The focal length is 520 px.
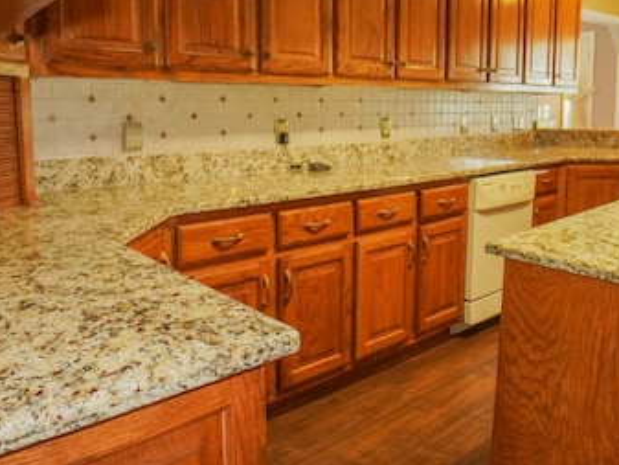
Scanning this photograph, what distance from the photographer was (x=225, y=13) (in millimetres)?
1928

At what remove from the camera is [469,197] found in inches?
108

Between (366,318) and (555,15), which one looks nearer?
(366,318)

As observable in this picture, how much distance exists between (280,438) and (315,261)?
66cm

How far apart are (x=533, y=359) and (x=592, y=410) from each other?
160mm

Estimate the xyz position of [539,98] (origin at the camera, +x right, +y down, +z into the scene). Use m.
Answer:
(1.83, -1.11, 4.32)

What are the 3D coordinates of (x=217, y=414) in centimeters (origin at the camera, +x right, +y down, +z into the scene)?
(-12, 23, 69)

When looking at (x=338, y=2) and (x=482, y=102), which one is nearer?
(x=338, y=2)

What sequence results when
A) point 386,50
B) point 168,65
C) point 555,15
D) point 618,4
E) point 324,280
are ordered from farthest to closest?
point 618,4
point 555,15
point 386,50
point 324,280
point 168,65

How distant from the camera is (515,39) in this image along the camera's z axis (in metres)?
3.33

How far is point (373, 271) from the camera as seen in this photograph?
7.67 feet

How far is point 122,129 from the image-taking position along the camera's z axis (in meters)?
2.05

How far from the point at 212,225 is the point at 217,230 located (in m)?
0.03

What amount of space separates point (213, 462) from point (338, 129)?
2.34 m

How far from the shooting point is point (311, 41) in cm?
221

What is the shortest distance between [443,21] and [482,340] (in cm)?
172

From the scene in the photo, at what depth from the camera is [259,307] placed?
196cm

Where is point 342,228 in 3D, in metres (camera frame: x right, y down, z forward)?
(0.12, -0.02, 2.17)

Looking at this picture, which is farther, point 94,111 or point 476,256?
point 476,256

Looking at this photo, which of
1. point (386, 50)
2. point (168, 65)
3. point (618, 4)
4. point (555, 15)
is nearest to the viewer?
point (168, 65)

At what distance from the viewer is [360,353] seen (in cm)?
234

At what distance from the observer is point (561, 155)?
3.66 metres

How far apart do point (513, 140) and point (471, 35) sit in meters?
1.31
